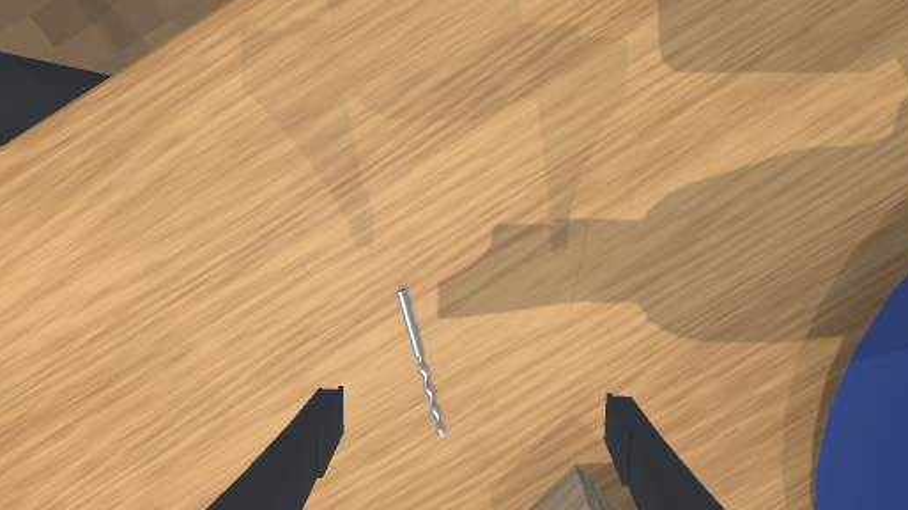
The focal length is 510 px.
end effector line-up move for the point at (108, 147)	126 millimeters left, 60 millimeters up.
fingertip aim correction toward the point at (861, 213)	135 millimeters right, 37 millimeters up.
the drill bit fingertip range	63 millimeters.
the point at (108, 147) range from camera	175 millimeters.
